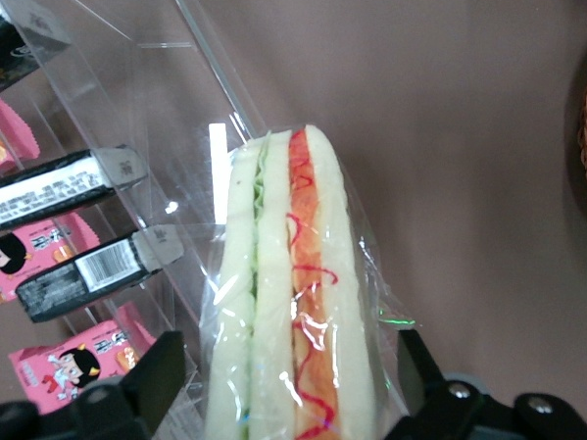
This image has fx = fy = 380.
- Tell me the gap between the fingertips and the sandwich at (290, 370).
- About 42 mm.
